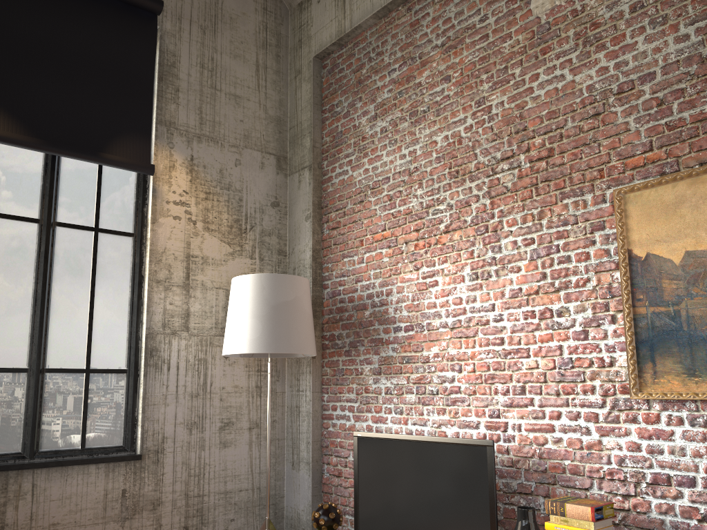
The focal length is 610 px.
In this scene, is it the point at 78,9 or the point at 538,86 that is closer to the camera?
the point at 538,86

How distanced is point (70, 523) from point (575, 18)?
14.7 ft

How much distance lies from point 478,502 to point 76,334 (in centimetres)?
296

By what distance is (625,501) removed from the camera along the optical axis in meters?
3.02

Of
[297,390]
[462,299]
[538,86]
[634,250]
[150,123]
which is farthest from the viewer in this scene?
[297,390]

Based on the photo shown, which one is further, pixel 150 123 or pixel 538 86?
pixel 150 123

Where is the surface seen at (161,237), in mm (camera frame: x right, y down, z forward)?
(-1488, -364, 4735)

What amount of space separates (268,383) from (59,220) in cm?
190

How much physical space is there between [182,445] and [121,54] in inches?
119

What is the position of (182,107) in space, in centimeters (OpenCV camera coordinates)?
(-140, -145, 500)

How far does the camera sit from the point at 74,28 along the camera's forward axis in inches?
177

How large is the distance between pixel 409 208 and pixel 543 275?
1.27 metres

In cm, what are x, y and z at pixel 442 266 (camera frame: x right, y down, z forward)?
(61, -12, 414)

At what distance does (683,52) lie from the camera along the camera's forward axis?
302 centimetres

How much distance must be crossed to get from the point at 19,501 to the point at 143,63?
10.8ft

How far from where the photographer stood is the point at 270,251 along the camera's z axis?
535 cm

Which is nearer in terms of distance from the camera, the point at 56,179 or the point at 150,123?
the point at 56,179

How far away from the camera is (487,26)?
13.2 feet

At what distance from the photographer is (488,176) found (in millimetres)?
3883

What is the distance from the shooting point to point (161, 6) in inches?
190

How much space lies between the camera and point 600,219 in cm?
328

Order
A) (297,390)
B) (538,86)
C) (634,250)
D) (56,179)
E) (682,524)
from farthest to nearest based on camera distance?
(297,390), (56,179), (538,86), (634,250), (682,524)

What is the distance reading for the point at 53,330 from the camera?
14.0 feet
